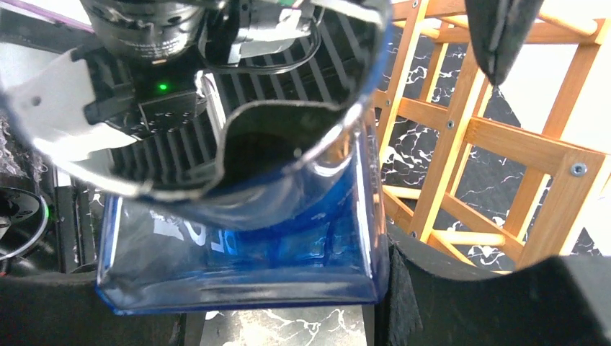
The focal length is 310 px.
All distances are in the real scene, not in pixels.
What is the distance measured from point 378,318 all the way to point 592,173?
144 millimetres

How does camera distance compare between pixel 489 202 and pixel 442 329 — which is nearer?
pixel 442 329

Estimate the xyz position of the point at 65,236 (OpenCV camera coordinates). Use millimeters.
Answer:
(-206, 52, 265)

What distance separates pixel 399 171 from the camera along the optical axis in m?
0.432

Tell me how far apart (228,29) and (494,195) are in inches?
20.71

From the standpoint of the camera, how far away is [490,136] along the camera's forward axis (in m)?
0.233

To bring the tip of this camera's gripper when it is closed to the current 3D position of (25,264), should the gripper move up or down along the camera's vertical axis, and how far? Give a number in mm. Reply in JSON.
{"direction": "down", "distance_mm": 53}

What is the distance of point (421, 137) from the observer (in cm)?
47.7

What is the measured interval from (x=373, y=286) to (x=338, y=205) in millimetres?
20

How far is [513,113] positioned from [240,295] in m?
0.701

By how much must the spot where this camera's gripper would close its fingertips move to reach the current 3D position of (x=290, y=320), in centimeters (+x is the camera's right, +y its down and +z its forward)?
(-0.7, 12.1, 15.1)

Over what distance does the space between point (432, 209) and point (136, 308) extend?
0.252 m

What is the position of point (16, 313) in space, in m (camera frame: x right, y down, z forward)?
(-0.042, 0.020, 0.045)

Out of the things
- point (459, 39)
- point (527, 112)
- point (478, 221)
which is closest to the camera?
point (478, 221)

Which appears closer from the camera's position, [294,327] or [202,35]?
[202,35]

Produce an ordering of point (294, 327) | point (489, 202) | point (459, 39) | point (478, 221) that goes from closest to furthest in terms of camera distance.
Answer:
point (294, 327)
point (478, 221)
point (459, 39)
point (489, 202)

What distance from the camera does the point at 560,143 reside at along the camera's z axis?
0.189m

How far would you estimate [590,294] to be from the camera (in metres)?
0.037

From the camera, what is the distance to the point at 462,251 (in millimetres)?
413

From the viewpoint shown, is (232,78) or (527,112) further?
(527,112)

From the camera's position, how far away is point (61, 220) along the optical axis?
268 millimetres

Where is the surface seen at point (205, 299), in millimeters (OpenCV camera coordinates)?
(-22, 27, 69)

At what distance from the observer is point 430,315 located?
72 mm

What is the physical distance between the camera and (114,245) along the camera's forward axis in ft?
0.226

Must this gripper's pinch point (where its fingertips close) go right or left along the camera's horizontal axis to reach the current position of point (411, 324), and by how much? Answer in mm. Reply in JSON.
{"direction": "right", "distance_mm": 36}

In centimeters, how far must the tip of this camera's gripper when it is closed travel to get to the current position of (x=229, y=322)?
18.5
